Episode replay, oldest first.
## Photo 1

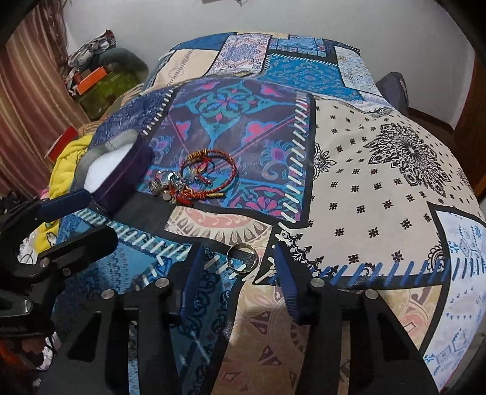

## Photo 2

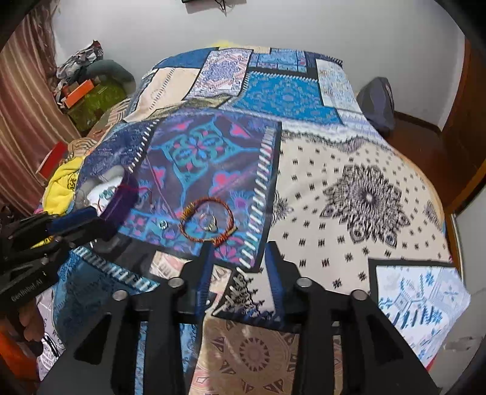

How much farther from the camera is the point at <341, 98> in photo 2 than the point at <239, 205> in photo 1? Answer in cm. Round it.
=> 26 cm.
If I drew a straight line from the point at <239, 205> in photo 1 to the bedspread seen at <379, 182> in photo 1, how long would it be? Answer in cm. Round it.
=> 11 cm.
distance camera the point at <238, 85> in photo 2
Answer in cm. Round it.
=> 48 cm.
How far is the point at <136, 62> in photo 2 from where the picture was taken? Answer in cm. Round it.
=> 112 cm.
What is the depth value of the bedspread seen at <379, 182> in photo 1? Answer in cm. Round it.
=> 11 cm.
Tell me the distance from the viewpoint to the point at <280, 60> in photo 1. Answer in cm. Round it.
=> 44 cm.
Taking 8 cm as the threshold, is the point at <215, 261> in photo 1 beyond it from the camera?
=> Yes.
